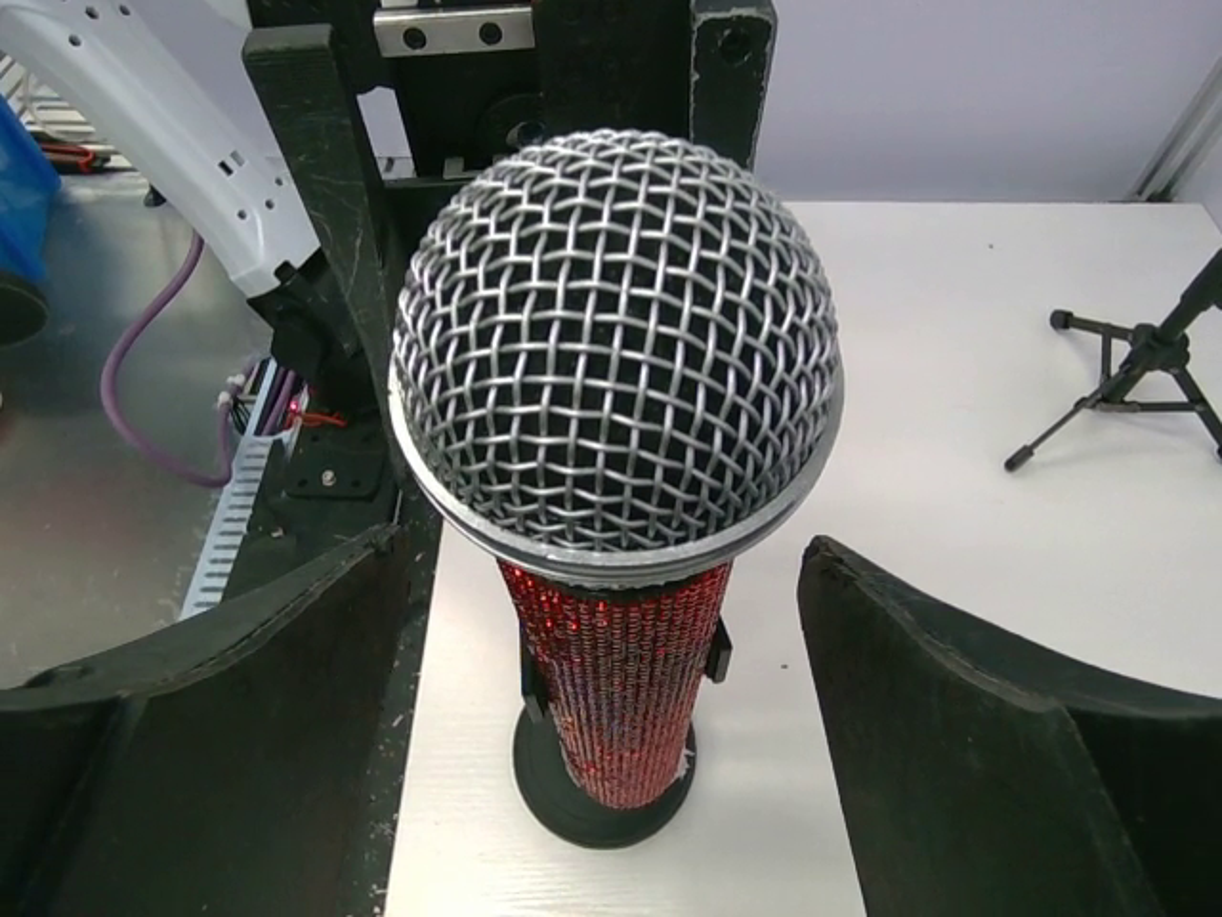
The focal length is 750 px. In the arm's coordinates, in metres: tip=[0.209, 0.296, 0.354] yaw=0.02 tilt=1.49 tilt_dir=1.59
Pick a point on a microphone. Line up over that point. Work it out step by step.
Microphone: at (638, 377)
Going straight down, the gripper lands at: (598, 825)
Offset right in the picture ≈ 0.004 m
Offset up in the picture ≈ -0.023 m (measured parallel to the ground, though from here the point appears above the landing spot)
Picture right, in the arm's axes = (cos(yaw), sin(yaw)) = (cos(0.02), sin(0.02)) = (1.000, 0.020)
Picture up, in the arm's axes = (-sin(yaw), cos(yaw)) = (-0.020, 1.000)
Move = offset right × picture right + offset up × picture up = 0.004 × (1.000, 0.020) + (-0.023) × (-0.020, 1.000) = (0.004, -0.023) m
Target = tip + move = (0.209, 0.296) + (0.004, -0.023) = (0.213, 0.273) m
Length of the move = √(0.004² + (-0.023)²) = 0.023 m
Already lined up (within 0.02 m)? 0.023 ≥ 0.02, so no
